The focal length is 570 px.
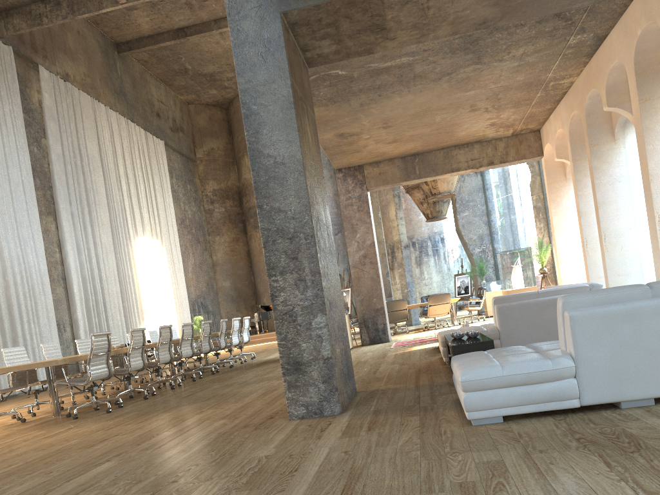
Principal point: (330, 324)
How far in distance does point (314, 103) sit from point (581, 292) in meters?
5.81

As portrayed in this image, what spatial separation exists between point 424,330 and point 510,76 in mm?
7222

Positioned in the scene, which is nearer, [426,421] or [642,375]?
[642,375]

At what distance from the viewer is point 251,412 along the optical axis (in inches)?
213

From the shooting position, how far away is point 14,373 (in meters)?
8.19

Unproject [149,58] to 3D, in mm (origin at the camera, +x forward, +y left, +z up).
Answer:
(21907, 6968, 10254)

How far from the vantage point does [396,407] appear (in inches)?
179

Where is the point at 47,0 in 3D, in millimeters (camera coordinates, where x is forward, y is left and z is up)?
(13742, 6857, 7855)

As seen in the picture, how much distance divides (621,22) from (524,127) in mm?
4233

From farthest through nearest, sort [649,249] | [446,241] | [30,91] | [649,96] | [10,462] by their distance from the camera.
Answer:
[649,249] > [446,241] > [30,91] > [649,96] > [10,462]

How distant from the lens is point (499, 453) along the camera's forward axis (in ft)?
9.37

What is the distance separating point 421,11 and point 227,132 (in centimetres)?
2477

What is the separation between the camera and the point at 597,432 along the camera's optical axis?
117 inches

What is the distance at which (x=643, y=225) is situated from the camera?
88.5ft

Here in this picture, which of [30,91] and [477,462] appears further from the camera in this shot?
[30,91]

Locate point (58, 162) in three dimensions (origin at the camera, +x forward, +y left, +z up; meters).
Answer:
(15.64, 7.50, 4.45)

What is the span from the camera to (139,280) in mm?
19245

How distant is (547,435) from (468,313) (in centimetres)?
1882

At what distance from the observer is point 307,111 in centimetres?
516

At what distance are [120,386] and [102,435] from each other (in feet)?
20.1

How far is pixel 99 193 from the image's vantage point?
17.5 meters

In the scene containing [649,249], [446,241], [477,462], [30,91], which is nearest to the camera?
[477,462]

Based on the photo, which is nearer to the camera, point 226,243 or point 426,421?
point 426,421
